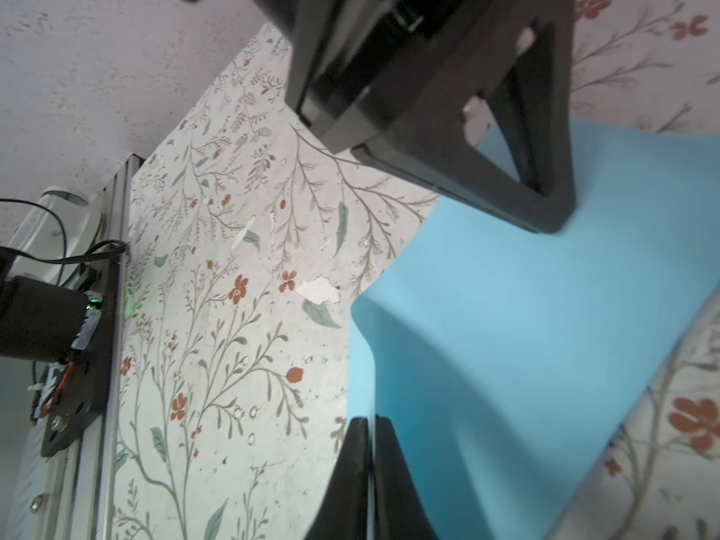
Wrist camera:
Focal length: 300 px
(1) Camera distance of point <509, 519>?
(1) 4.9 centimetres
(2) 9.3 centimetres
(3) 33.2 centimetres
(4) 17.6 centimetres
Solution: (2) 9.3 centimetres
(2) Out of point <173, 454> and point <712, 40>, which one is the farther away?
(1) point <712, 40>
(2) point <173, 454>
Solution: (2) point <173, 454>
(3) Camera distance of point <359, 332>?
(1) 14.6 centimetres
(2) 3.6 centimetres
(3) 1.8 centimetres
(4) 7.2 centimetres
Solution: (1) 14.6 centimetres
